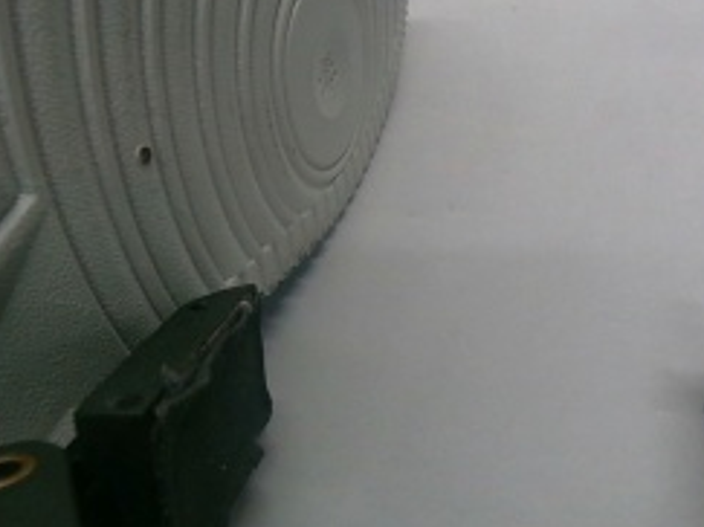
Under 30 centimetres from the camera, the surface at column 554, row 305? Yes
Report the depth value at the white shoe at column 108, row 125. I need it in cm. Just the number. 7.7
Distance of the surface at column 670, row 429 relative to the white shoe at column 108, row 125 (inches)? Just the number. 3.6
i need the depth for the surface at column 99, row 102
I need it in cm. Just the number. 7.5
